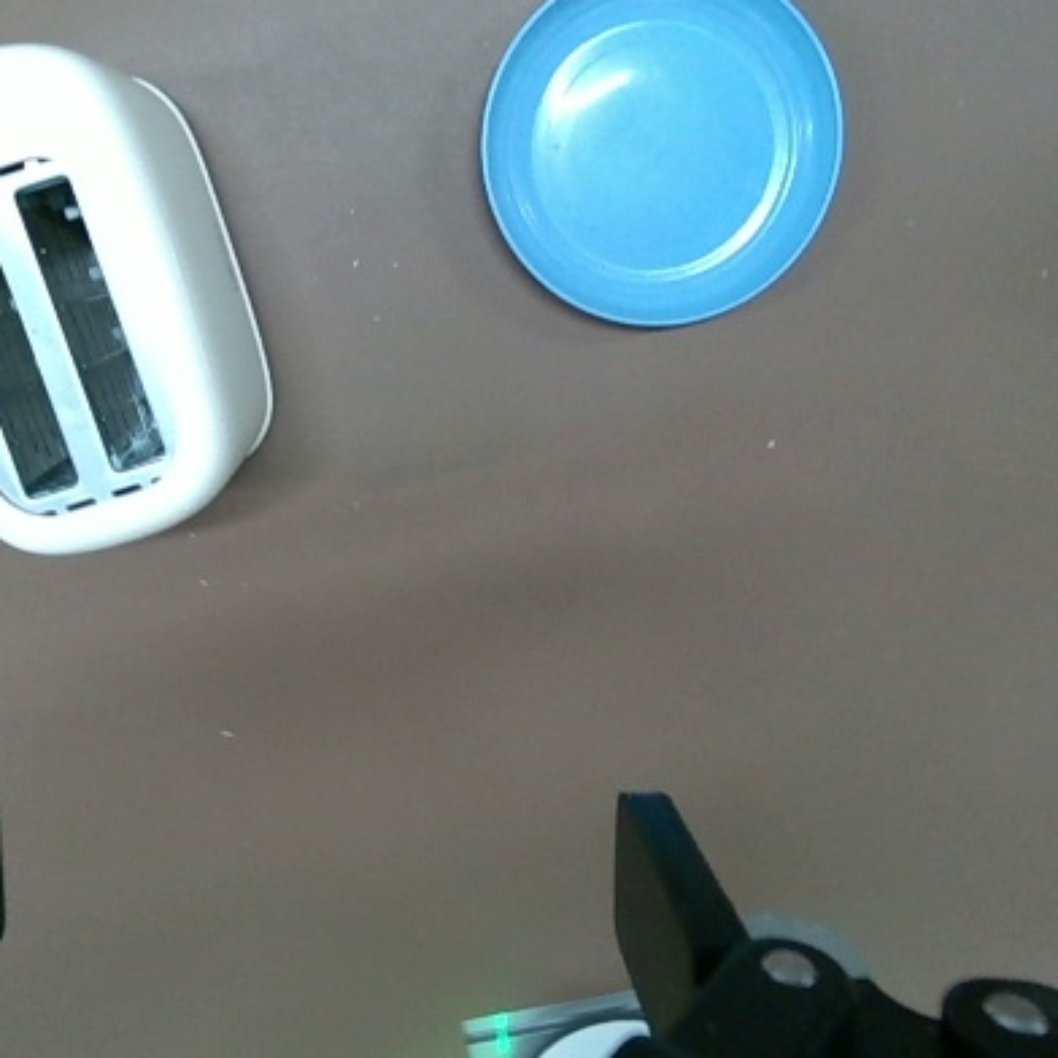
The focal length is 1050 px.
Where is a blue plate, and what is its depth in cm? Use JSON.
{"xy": [667, 106], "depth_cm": 58.2}
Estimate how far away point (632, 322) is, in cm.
59.3
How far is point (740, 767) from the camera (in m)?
0.663
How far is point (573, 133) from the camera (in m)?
0.585
